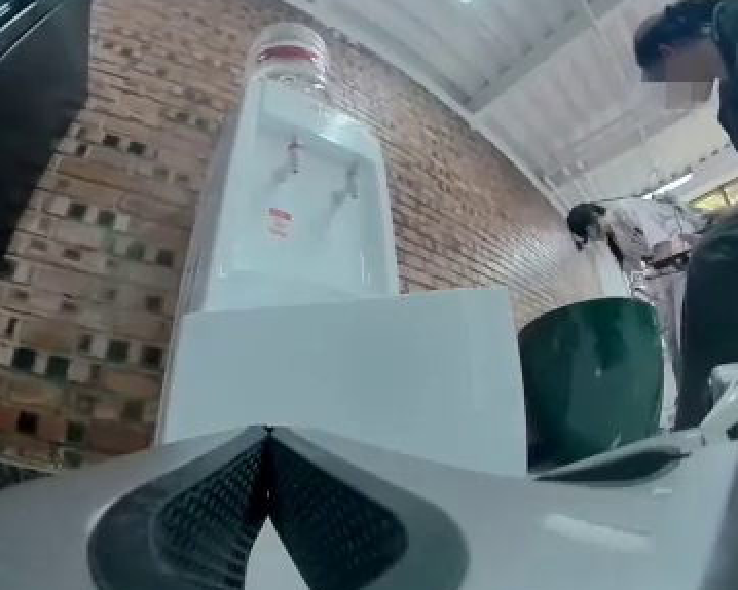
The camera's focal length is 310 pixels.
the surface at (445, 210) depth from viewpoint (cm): 157.6
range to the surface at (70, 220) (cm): 45.8
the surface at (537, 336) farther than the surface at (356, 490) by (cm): 141.4
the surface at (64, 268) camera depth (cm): 43.4
